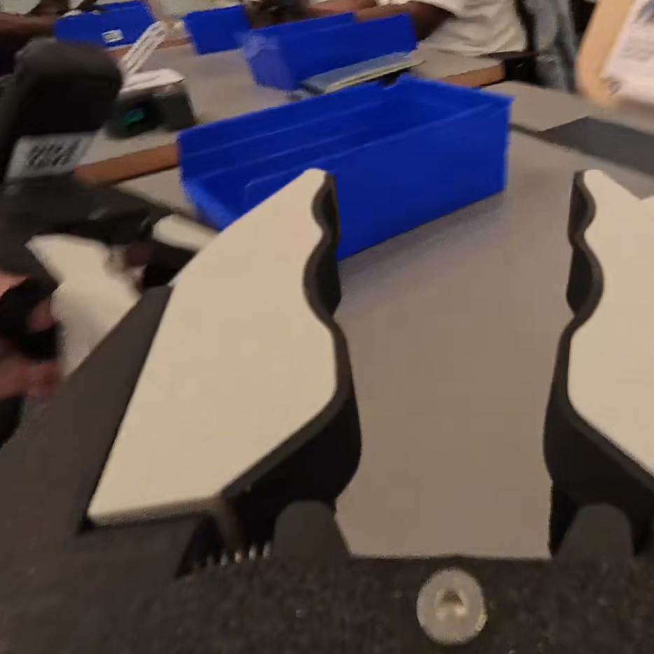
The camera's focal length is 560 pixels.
Query: Less than 20 centimetres from the camera: is that where the surface at x=529, y=384 is? (yes/no)
Result: No
Query: Check if the surface at x=400, y=208 is closer to camera than the surface at x=0, y=231. (yes/no)
Result: No
Query: What distance separates the surface at x=498, y=297 from the camera in centimeters? Tell me briefly.
Result: Close to 42.2 centimetres.
Query: What's the depth to the surface at x=388, y=590 in centimeters? Tell me briefly.
Result: It's 5.6 centimetres away.
